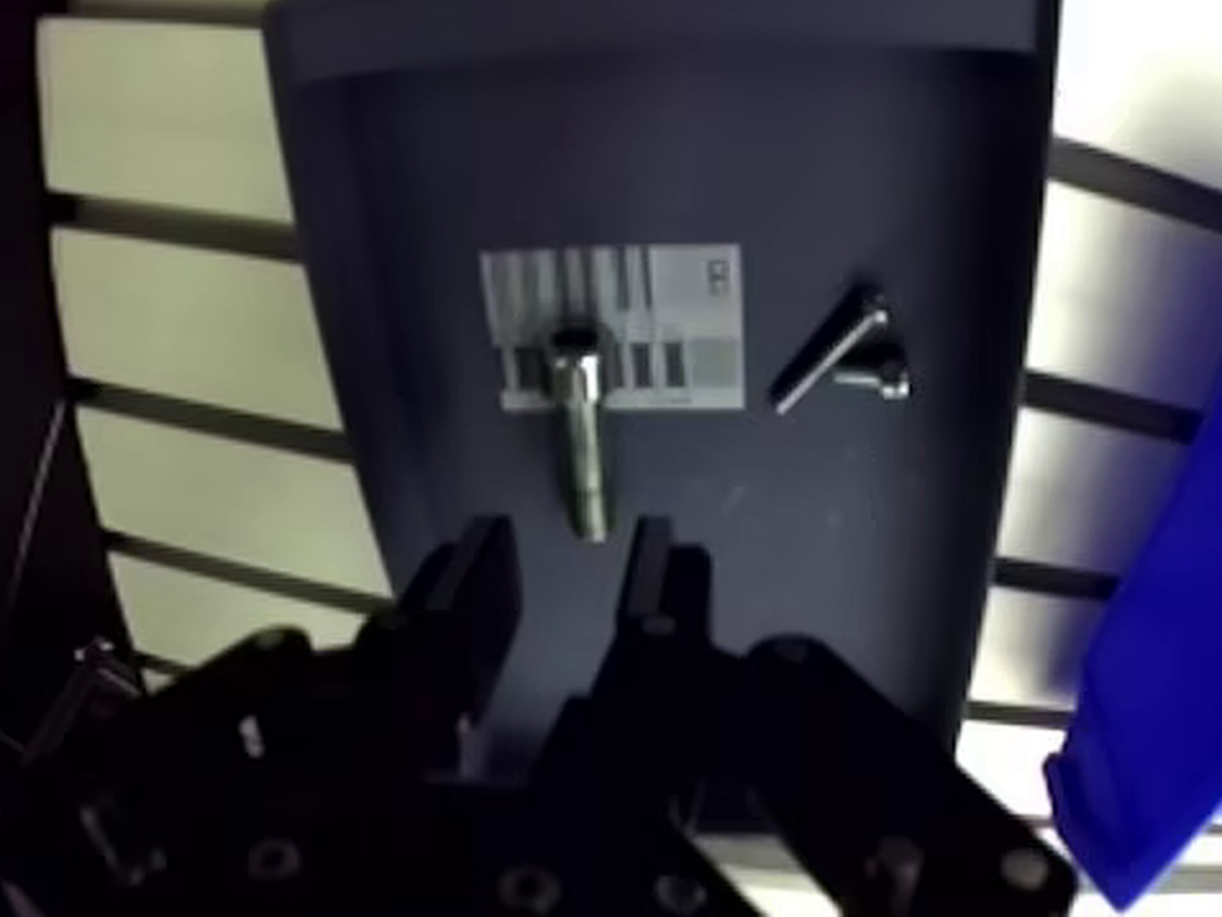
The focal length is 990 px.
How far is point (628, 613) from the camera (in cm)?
14.2
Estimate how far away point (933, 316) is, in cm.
18.6
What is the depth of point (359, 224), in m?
0.168
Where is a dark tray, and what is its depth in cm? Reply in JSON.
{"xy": [774, 106], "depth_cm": 16.5}
